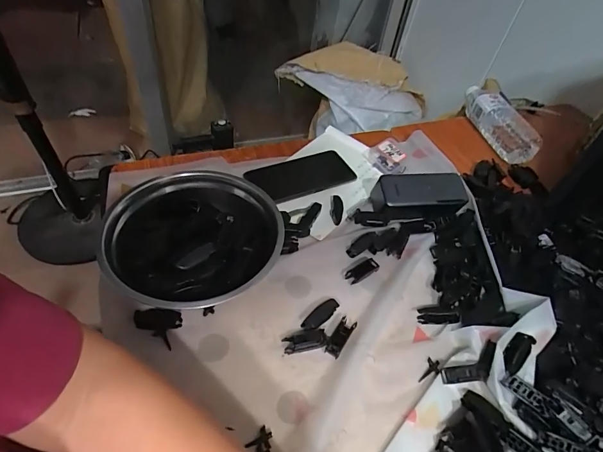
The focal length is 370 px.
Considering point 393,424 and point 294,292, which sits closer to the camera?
point 393,424

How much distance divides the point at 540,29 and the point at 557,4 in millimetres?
61

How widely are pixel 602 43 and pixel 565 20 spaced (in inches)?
5.56

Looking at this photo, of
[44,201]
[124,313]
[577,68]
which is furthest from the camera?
[44,201]

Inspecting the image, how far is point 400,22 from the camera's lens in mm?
1174

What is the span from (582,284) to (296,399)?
0.380 meters

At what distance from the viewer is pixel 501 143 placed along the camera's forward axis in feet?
2.278

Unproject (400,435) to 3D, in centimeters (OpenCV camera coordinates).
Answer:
(9.6, 20.3, 35.9)

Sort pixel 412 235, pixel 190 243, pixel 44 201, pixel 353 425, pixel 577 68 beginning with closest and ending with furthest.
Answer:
pixel 353 425 → pixel 190 243 → pixel 412 235 → pixel 577 68 → pixel 44 201

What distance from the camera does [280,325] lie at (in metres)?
0.425

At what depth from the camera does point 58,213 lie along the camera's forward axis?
1179 millimetres

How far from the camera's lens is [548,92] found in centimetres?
105.6

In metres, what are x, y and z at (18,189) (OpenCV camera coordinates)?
(-0.886, -0.113, 1.161)

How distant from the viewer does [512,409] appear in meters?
0.375

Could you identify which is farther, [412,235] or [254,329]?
[412,235]

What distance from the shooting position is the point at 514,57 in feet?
3.170

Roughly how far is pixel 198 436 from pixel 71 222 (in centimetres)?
115.5

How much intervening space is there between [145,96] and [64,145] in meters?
0.517

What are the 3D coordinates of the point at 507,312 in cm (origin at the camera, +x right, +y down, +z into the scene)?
(25.2, 10.6, 45.3)

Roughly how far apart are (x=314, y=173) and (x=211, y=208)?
191mm

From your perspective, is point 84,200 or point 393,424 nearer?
point 393,424

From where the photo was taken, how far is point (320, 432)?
352 millimetres

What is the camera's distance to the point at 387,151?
1.971 ft
